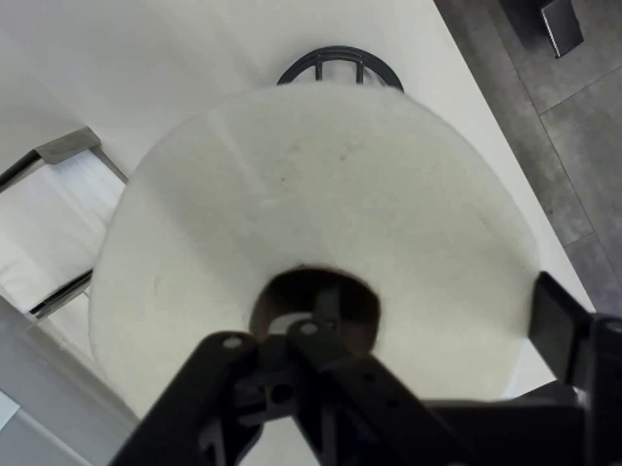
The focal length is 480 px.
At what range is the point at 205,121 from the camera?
0.149 meters

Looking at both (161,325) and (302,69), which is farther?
(302,69)

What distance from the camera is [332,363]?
0.100 meters

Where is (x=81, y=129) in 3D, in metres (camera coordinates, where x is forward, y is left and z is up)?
(0.607, 0.280, 0.127)

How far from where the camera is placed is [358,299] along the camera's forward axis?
0.159m

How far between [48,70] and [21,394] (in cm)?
37.8

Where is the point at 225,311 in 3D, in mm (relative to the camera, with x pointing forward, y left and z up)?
(162, 29, -26)

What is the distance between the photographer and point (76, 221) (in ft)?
1.897

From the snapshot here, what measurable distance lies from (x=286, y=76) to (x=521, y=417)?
52.0cm

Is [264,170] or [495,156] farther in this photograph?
[495,156]

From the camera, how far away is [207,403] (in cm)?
9.4

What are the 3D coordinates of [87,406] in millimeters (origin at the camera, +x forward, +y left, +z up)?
(637, 287, -225)

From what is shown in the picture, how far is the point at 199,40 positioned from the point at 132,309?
1.549 ft

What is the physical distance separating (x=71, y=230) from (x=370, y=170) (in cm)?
53.0

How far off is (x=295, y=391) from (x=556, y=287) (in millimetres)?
89

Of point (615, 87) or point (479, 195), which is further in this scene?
point (615, 87)

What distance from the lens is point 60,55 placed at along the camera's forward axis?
1.891 feet

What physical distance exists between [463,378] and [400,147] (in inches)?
3.35

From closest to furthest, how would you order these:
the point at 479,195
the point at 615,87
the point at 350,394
the point at 350,394 → the point at 479,195 → the point at 615,87

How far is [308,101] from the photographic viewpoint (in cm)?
14.5

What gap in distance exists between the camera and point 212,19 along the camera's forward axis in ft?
1.794

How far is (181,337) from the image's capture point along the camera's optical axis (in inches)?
6.40

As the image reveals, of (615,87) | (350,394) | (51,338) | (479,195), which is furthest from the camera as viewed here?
(615,87)
